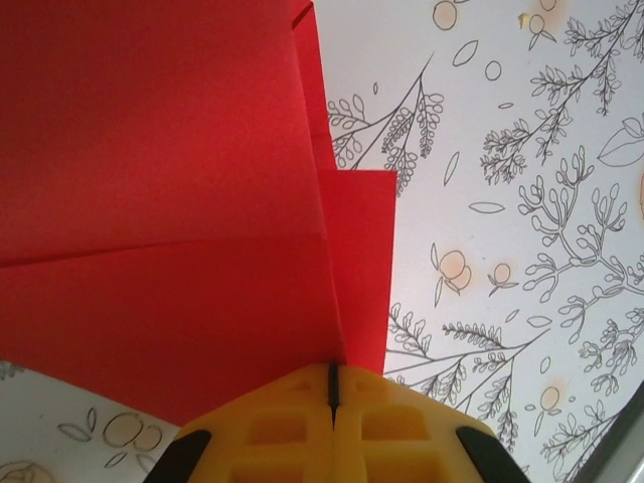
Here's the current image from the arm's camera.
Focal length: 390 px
Prompt: Measure the surface at (x=398, y=71) to the surface at (x=403, y=280), straight line. Measure in mm. Answer in JSON.
Response: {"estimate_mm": 60}

Prompt: For this image, determine the depth of the surface at (x=508, y=171). Measure in mm. Answer in JSON.
Response: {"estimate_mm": 126}

Prompt: Is the camera more than 48 mm away from the surface at (x=367, y=179)? Answer in JSON.
Response: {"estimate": true}

Prompt: How far does the camera sit from the surface at (x=146, y=436) in mm? Answer in JSON.
Response: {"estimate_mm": 97}

Prompt: Who is nearer to the camera, the surface at (x=403, y=280) or the surface at (x=248, y=91)? Answer in JSON.
Response: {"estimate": "surface at (x=248, y=91)"}

Prompt: Which is farther away in this picture, the surface at (x=398, y=71) or the surface at (x=538, y=465)? Answer in JSON.
Response: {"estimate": "surface at (x=538, y=465)"}

